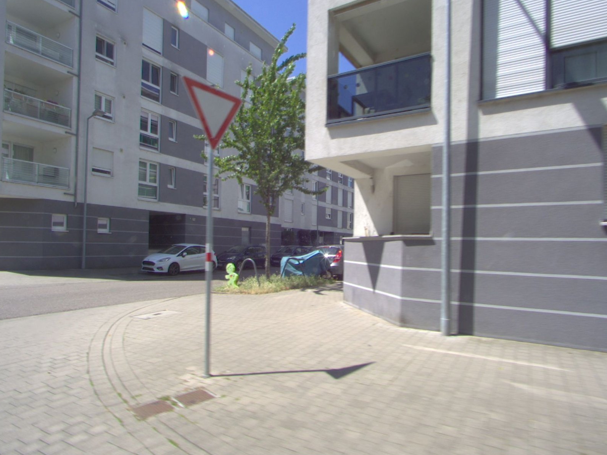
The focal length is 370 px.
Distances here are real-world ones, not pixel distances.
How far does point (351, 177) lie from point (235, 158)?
5294mm

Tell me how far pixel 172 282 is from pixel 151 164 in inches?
404

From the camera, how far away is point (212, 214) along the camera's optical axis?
26074 millimetres

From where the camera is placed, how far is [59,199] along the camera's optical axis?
17543mm

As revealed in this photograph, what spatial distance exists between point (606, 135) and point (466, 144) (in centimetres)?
178

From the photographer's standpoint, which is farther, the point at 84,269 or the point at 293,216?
the point at 293,216

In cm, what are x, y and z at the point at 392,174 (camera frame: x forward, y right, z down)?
(929, 221, -126)

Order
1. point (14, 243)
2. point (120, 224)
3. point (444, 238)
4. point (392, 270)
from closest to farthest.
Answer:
point (444, 238) → point (392, 270) → point (14, 243) → point (120, 224)

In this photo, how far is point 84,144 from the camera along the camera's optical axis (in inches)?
732

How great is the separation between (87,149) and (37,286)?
899 cm

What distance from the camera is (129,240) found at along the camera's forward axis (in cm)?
2063

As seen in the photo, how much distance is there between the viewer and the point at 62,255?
17.6m

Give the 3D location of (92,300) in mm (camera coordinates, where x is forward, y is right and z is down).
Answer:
(9424, -5321, 1780)

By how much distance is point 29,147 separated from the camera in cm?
1931

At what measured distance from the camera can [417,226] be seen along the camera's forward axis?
9.06 metres

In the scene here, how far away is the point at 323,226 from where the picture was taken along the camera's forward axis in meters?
45.4

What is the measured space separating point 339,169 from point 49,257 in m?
15.4

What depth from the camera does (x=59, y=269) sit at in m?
16.8

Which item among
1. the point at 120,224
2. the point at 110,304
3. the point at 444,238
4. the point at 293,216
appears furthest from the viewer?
the point at 293,216

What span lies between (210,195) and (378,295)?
20.6 m

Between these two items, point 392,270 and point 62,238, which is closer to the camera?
point 392,270

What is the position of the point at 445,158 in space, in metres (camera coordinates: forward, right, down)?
(6.23, 2.35, -1.11)

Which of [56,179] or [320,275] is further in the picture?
[56,179]
